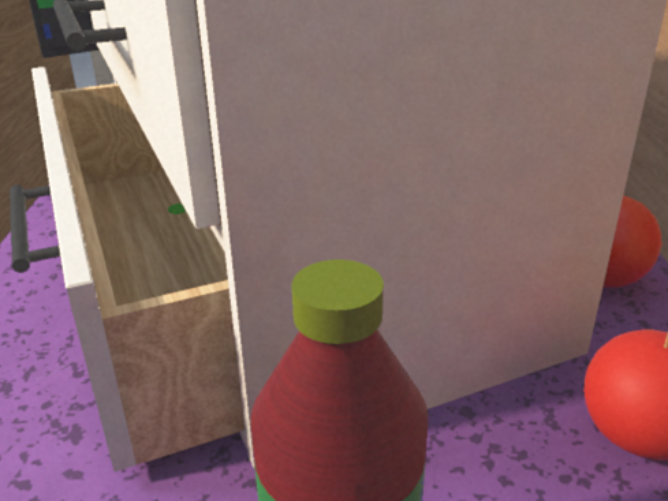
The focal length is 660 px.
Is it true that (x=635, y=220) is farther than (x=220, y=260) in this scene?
No

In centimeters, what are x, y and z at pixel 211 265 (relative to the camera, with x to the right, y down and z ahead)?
(-10.3, 1.3, 55.7)

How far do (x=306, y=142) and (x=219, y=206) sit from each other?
0.183ft

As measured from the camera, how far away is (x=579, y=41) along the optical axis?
33.9 cm

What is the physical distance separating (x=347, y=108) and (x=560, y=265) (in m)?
0.193

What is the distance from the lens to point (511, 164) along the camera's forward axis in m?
0.360

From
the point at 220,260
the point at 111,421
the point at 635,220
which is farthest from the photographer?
the point at 220,260

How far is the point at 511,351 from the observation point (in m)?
0.437

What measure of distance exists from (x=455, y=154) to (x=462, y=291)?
9.0 centimetres

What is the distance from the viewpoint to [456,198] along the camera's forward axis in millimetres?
355

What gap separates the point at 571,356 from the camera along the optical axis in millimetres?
468

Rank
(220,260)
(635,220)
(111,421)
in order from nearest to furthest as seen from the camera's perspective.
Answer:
(111,421)
(635,220)
(220,260)

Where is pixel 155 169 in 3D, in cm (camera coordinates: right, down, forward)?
(-19.5, -8.8, 72.4)

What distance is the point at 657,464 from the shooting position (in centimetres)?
38.6

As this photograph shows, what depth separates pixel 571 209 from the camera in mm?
396

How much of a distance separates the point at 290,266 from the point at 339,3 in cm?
12.7

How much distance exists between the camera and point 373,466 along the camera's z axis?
21.8 centimetres

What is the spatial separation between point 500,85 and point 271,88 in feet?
0.401

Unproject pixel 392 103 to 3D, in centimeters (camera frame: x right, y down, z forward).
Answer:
(2.8, -7.0, 31.2)

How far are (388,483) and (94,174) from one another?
1.871 feet

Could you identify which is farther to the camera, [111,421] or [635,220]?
[635,220]

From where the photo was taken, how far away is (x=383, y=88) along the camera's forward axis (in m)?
0.306
